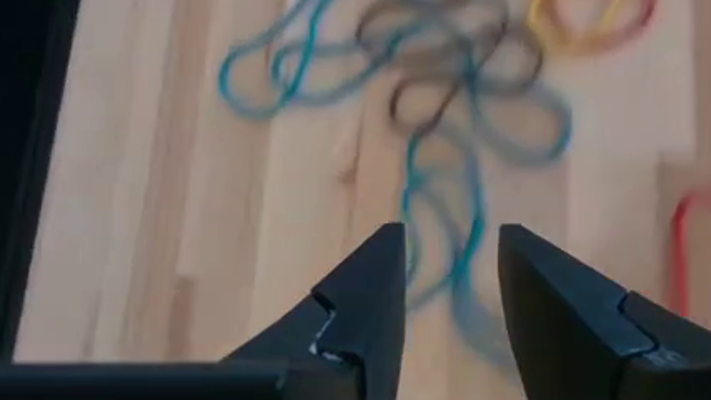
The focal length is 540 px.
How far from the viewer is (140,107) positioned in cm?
29.0

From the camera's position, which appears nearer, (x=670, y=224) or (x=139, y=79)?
(x=670, y=224)

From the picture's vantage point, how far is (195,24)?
0.928ft

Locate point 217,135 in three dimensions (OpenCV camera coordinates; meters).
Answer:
(-0.065, -0.031, 0.267)

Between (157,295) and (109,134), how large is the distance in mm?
92

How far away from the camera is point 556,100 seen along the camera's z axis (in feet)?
0.659

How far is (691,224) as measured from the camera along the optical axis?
17.6 centimetres

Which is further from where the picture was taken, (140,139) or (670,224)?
(140,139)

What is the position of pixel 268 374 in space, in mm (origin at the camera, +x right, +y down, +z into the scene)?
(-5, 11, 36)

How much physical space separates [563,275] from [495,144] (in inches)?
5.36

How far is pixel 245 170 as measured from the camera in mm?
257

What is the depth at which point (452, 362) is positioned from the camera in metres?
0.206

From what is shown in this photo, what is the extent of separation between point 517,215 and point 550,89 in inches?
2.01

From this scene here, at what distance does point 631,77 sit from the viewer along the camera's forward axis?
0.624 feet

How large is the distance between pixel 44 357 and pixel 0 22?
22.6 centimetres

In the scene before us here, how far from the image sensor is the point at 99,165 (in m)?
0.297

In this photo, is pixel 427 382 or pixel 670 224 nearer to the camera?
pixel 670 224
